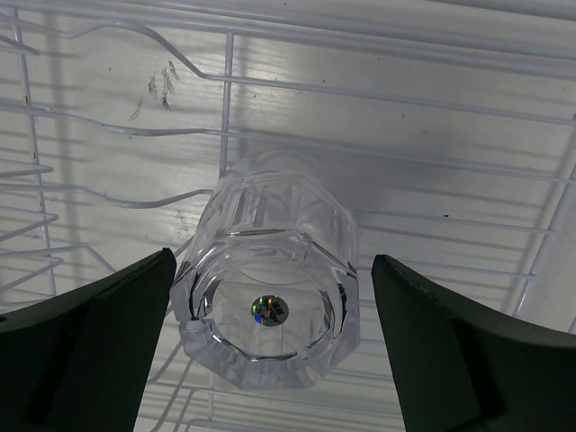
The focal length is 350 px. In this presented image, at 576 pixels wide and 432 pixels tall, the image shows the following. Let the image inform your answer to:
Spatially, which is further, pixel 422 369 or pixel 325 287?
pixel 325 287

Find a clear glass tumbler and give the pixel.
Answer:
(270, 225)

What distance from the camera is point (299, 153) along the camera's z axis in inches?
8.29

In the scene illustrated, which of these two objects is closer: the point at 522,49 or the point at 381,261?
the point at 381,261

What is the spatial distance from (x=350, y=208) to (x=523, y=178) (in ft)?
0.338

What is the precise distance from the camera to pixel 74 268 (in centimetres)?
25.1

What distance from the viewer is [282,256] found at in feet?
0.364

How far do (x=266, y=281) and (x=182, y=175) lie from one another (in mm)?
129

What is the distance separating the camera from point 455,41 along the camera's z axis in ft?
0.601

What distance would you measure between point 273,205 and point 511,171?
0.518 feet

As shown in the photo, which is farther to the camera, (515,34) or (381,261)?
(515,34)

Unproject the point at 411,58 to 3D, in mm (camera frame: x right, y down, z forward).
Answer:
(67, -86, 187)

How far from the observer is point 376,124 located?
201 mm

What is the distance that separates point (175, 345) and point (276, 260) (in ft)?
0.651

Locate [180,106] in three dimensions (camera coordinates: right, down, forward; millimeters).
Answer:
(-62, -65, 205)

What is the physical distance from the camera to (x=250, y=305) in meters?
0.120

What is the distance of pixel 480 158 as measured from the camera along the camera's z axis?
205 mm

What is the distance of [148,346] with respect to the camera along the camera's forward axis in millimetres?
124
